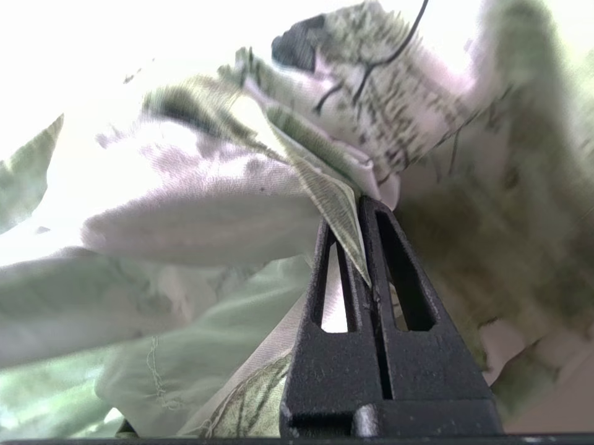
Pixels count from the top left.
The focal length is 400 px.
[request] what is distance of the spot at (x=546, y=389) to the camera
Answer in cm.
[reply] around 15.4 centimetres
[request] What is the distance between the camera and the spot at (x=521, y=402)? Answer in cm.
[reply] around 15.9 centimetres
[request] The spot at (x=547, y=375) is how far from the camera? Answer in cm.
[reply] around 15.3 centimetres
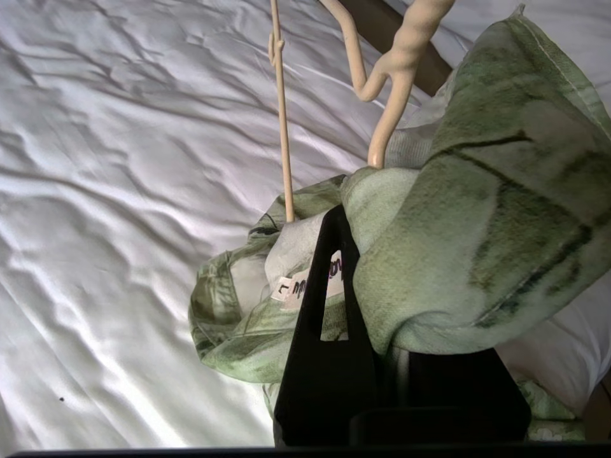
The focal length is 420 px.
[request] what is distance of the spot at (x=12, y=236) to the camera
Answer in cm.
[reply] around 38.1 centimetres
[request] What is the distance between the camera and the spot at (x=211, y=435)? Answer in cm.
[reply] around 32.6 centimetres
[request] The spot at (x=70, y=44) is how far from the camera? Answer in cm.
[reply] around 50.3 centimetres
